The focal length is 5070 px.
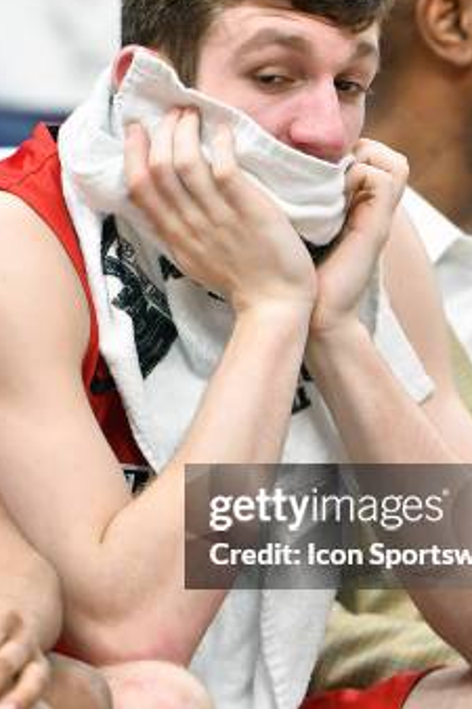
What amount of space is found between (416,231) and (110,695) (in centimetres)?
151

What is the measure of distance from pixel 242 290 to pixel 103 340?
15 centimetres

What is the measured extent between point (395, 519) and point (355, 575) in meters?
0.59

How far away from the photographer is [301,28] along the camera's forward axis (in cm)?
531

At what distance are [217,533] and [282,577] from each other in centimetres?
45

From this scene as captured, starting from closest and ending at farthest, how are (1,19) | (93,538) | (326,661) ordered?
(93,538)
(326,661)
(1,19)

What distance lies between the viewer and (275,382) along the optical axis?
502 cm

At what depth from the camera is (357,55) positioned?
5454 mm

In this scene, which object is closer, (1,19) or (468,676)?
(468,676)

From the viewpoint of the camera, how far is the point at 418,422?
5.32 metres

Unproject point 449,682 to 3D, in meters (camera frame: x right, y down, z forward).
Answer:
(0.23, 0.36, 5.53)

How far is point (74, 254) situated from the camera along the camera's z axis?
17.1 feet

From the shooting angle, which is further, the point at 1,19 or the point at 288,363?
the point at 1,19

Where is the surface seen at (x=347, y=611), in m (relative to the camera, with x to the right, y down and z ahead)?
(0.13, 0.31, 6.03)

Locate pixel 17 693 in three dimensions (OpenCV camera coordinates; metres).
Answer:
(-0.19, 0.29, 4.41)

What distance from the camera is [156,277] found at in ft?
17.5

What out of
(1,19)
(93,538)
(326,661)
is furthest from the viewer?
(1,19)

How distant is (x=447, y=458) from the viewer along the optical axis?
541 cm

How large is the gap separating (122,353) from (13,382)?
9.0 inches

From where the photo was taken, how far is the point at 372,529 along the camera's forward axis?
18.0 feet

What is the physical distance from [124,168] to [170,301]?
7.1 inches

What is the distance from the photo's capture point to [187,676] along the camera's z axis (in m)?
4.83

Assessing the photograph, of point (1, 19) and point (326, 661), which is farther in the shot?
point (1, 19)
